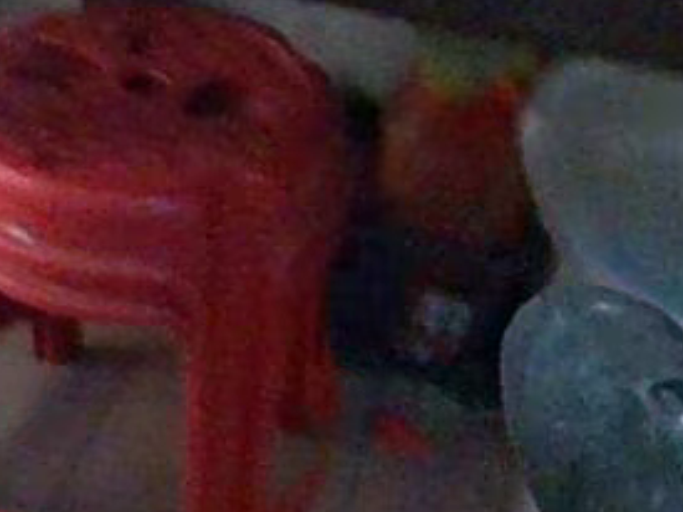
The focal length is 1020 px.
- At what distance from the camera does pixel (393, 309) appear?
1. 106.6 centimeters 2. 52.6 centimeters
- 1
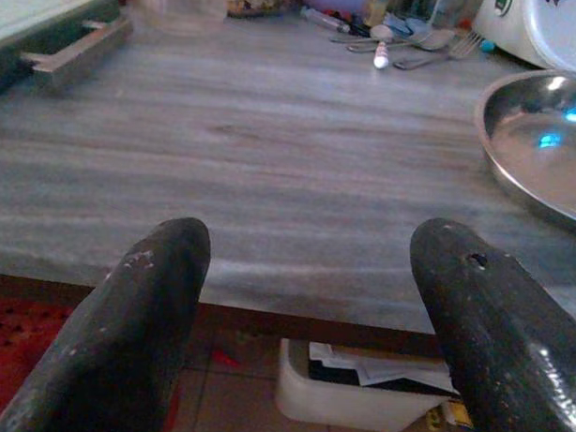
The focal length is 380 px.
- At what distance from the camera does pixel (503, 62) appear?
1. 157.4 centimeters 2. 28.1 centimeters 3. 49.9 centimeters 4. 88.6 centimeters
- 3
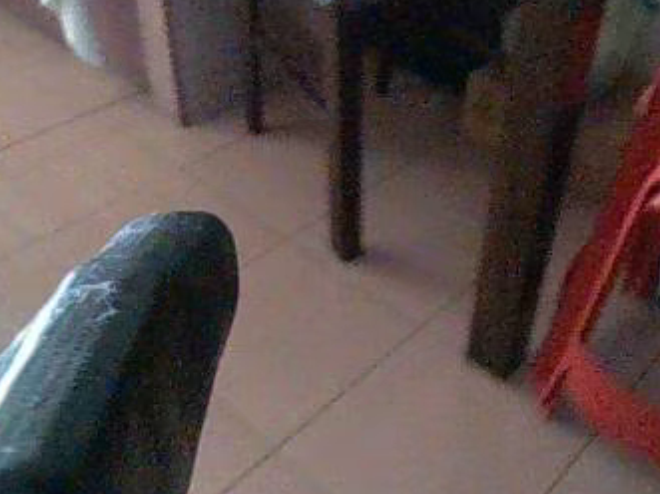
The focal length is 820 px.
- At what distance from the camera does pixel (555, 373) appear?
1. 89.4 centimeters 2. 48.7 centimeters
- 1
